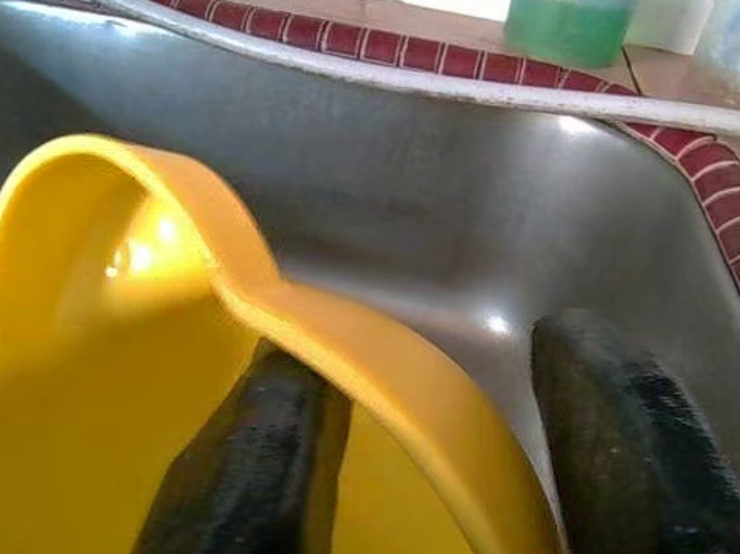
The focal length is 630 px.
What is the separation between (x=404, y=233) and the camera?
0.33 meters

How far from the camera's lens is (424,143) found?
0.956ft

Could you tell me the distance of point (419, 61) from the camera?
0.29m

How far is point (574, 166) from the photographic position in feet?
0.89

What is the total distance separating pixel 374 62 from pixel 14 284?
0.695 feet

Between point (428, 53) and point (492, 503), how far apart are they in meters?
0.26

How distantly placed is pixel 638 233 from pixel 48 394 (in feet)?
0.72

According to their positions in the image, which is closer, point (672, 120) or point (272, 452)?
point (272, 452)

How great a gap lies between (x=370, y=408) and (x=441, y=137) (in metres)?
0.24

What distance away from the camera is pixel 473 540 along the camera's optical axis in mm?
63

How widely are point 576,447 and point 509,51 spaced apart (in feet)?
0.86

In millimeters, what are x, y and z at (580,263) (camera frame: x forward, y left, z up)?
(283, -97, 7)

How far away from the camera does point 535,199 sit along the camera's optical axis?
290mm

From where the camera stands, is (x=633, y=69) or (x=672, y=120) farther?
(x=633, y=69)

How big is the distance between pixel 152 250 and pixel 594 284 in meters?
0.21

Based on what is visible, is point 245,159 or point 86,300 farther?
point 245,159

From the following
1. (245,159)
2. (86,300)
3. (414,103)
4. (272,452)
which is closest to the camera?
(272,452)

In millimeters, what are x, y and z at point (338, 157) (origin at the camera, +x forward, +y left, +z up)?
(304, 16, 59)

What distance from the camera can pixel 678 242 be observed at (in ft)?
0.73

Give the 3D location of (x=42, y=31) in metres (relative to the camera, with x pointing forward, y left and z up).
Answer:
(0.295, 0.155, 0.116)

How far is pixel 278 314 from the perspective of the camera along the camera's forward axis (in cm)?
6.9

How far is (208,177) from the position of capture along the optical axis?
87 mm

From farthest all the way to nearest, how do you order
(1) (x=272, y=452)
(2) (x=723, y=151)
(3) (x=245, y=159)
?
(3) (x=245, y=159)
(2) (x=723, y=151)
(1) (x=272, y=452)
